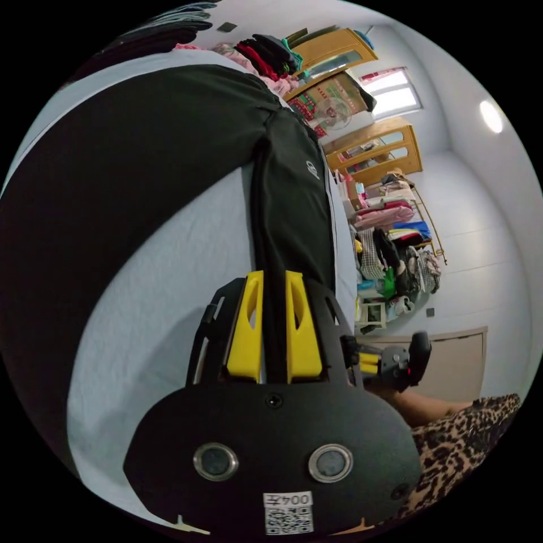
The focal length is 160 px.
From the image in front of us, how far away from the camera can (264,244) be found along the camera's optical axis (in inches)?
9.36

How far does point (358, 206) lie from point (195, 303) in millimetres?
2621

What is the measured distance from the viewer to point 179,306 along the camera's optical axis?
0.505 ft

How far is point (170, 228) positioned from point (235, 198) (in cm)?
11.1

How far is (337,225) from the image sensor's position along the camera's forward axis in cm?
51.6

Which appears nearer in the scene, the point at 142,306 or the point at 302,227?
the point at 142,306

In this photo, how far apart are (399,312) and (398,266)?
0.62 metres

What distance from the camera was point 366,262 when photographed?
4.778 ft

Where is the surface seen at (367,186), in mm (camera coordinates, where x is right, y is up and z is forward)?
(2026, 1966, 2805)

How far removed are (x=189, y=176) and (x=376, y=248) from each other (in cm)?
170.0

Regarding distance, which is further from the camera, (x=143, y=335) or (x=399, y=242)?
(x=399, y=242)

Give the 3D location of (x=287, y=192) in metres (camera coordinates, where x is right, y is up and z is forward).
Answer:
(0.028, 0.174, 0.301)

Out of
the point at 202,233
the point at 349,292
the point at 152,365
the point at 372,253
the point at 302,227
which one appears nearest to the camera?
the point at 152,365

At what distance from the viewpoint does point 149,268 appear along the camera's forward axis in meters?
0.13

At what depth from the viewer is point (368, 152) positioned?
220.2cm

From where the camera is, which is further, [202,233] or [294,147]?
[294,147]

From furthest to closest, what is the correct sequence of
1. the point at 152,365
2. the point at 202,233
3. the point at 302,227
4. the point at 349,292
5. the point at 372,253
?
the point at 372,253 → the point at 349,292 → the point at 302,227 → the point at 202,233 → the point at 152,365

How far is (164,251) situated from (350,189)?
9.057 ft

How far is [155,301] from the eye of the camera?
13.5 cm

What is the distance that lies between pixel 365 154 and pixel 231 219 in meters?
3.59

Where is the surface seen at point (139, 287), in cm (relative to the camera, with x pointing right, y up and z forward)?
(-13.2, -1.0, 12.5)

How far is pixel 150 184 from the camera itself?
0.418ft

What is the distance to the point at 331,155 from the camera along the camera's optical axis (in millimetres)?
2465
